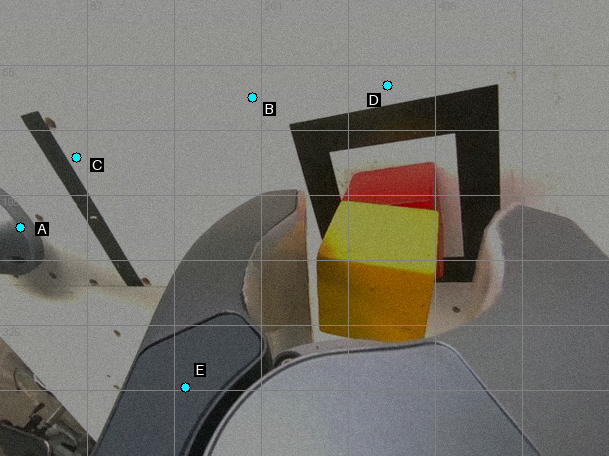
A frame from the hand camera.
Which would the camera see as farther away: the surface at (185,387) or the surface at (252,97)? the surface at (252,97)
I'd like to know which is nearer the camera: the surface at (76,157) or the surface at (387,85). the surface at (387,85)
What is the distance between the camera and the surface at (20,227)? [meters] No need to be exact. approximately 0.31 metres
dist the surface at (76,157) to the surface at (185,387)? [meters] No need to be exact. approximately 0.25 metres
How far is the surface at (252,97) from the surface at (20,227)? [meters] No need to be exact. approximately 0.25 metres
